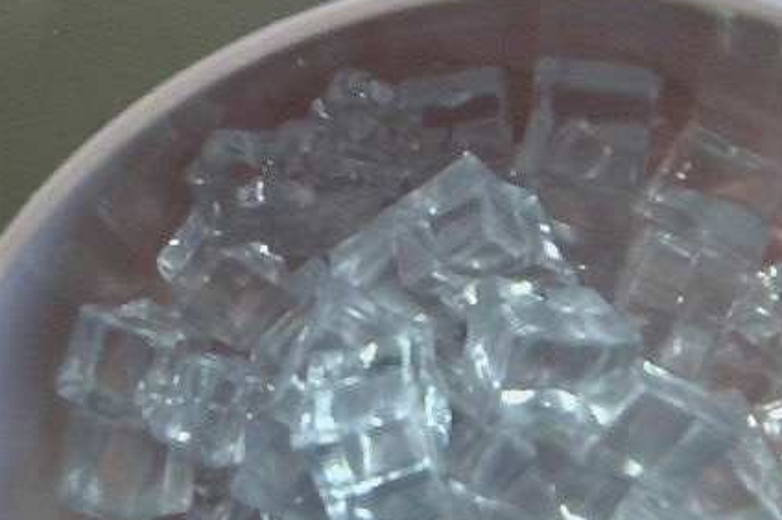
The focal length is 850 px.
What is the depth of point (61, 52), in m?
0.217
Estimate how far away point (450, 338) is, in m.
0.163
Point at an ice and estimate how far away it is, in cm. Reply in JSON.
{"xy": [124, 480], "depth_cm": 18.5}
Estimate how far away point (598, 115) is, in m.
0.164
